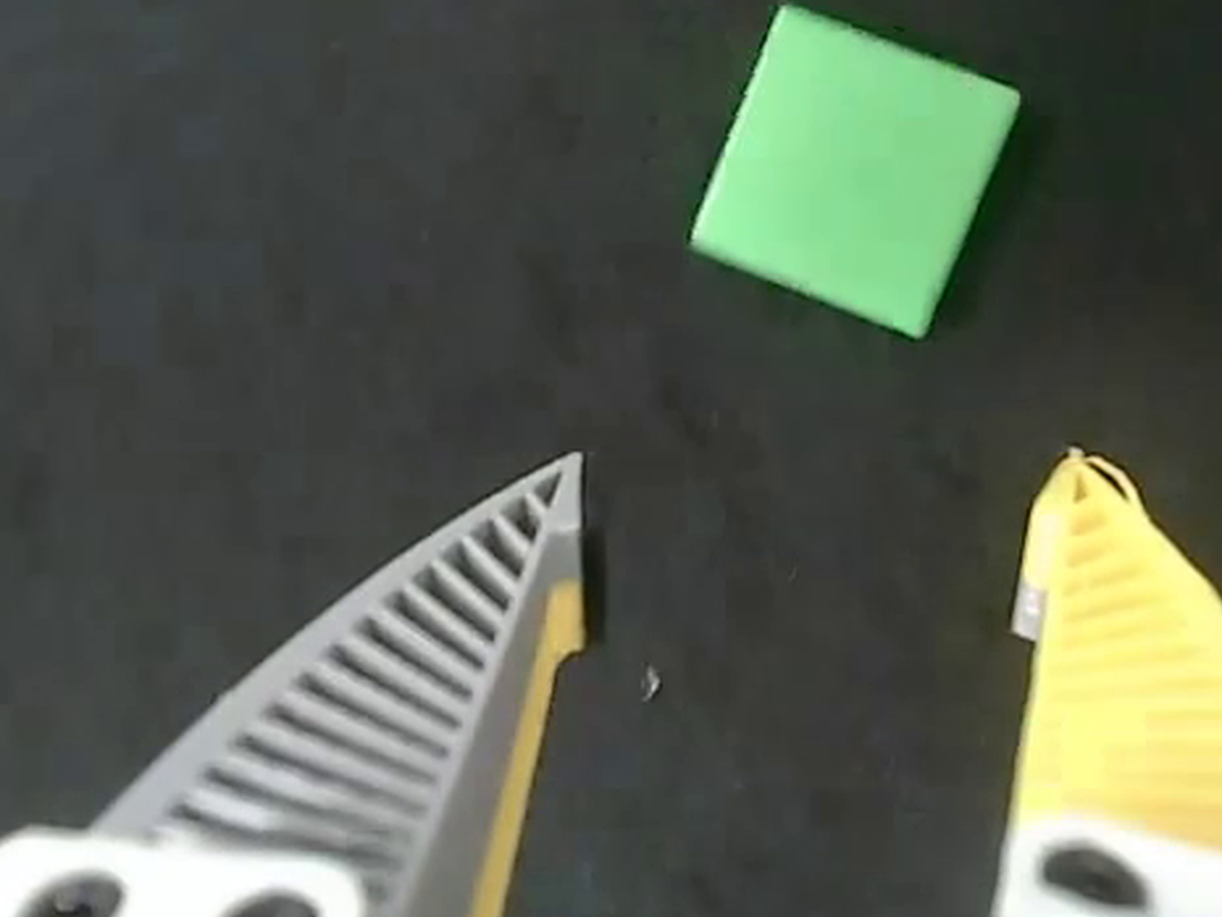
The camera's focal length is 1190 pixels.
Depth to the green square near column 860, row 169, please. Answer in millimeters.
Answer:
I'd say 160 millimeters.
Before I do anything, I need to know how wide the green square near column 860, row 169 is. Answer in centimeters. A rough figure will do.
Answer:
About 3 centimeters, judging by the image.
